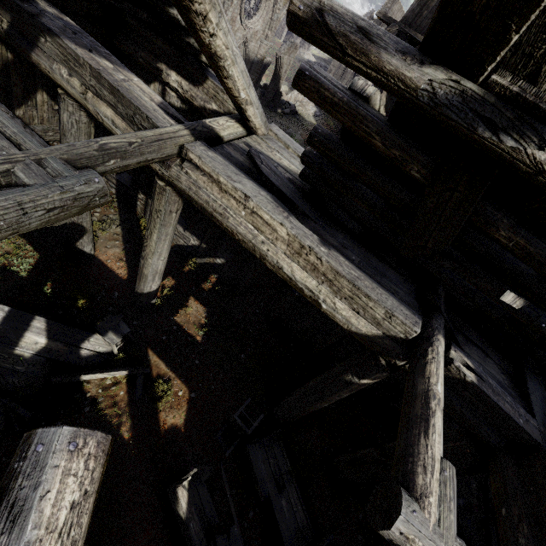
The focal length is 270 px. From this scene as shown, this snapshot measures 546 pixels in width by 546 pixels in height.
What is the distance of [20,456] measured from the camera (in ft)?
4.47

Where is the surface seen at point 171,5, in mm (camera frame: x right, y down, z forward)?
(-1548, -4095, 4180)

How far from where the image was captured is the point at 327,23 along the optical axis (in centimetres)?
161

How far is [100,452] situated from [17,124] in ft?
11.0

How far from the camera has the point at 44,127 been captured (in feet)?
22.8

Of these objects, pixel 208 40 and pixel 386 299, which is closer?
pixel 208 40

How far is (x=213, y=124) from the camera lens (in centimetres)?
470

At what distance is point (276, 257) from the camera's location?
4.19 m

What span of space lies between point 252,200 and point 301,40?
53.5 metres

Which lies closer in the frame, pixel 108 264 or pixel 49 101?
pixel 49 101

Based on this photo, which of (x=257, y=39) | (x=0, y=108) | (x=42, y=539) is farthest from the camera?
(x=257, y=39)

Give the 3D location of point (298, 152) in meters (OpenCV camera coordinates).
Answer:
(0.53, -2.56, 5.79)

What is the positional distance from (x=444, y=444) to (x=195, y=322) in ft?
21.5

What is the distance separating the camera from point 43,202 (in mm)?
2494

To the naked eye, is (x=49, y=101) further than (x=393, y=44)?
Yes

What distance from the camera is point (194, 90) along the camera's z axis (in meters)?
6.18

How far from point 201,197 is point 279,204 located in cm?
123

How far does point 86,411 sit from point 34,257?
4.71m

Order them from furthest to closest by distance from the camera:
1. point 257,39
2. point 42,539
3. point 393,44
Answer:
point 257,39 → point 393,44 → point 42,539

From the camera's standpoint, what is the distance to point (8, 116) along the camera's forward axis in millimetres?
2873

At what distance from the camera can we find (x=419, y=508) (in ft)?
7.60

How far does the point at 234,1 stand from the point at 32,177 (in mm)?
16174

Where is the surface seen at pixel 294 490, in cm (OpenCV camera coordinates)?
(50, 499, 625)
